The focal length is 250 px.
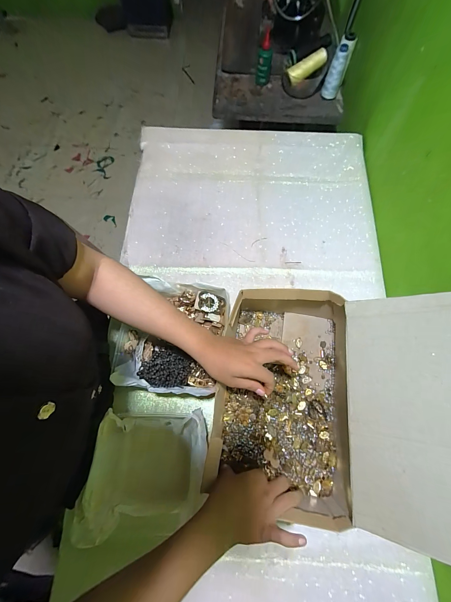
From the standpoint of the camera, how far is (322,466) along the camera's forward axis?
40.6 cm

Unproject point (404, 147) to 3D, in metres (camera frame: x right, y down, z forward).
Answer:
(0.369, -0.315, 0.524)

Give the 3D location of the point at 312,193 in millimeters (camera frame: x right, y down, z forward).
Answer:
(220, -268, 637)

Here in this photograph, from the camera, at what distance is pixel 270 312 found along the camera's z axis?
525 mm

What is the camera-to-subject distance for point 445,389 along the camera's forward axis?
1.002 feet

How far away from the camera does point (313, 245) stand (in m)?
0.585

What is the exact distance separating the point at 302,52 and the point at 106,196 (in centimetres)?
126.4

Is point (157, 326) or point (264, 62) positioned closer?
point (157, 326)

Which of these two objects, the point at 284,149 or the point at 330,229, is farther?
the point at 284,149

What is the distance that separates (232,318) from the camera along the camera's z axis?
42.9 cm

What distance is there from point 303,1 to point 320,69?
0.527 ft

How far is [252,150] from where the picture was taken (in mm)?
691

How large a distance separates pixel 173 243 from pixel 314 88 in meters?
0.613

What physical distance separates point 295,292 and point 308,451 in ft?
0.897

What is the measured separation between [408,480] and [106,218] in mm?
1642

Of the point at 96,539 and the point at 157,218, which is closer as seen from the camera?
the point at 96,539

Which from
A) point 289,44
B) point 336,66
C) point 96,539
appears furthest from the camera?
point 289,44

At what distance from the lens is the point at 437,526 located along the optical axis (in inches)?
10.58

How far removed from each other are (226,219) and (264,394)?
428mm

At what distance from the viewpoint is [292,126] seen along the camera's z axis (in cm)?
73.3

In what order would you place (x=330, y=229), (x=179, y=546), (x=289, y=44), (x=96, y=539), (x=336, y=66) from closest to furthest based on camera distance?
(x=179, y=546) → (x=96, y=539) → (x=330, y=229) → (x=336, y=66) → (x=289, y=44)

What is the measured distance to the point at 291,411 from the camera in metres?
0.445

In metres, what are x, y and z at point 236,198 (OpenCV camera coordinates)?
(0.028, -0.255, 0.641)
